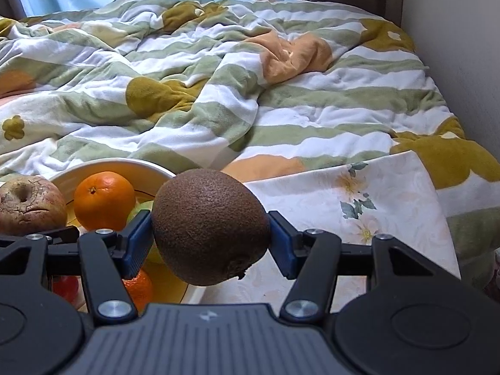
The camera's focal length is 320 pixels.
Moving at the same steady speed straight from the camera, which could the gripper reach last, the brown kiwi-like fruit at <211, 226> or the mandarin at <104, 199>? the mandarin
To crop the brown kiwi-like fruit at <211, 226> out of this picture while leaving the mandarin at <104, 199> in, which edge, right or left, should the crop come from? right
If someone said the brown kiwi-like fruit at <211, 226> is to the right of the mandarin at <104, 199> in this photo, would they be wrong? no
